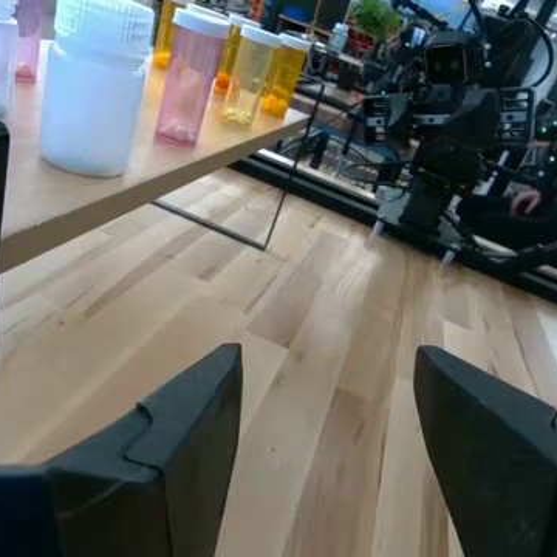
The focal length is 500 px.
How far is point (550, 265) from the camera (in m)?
0.760
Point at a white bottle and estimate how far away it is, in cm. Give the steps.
Location: (98, 53)
Opposite edges: (45, 78), (141, 93)
Apparent span = √((141 − 45)² + (93 − 78)²) = 97 px
Physical span ≈ 3.2 cm
Distance from the camera = focal length × physical span ÷ apparent span = 500 × 3.2 ÷ 97 = 16.5 cm
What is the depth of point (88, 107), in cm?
17.2
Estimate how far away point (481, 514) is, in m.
0.077
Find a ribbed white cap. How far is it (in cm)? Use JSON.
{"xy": [208, 25], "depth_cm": 23.2}
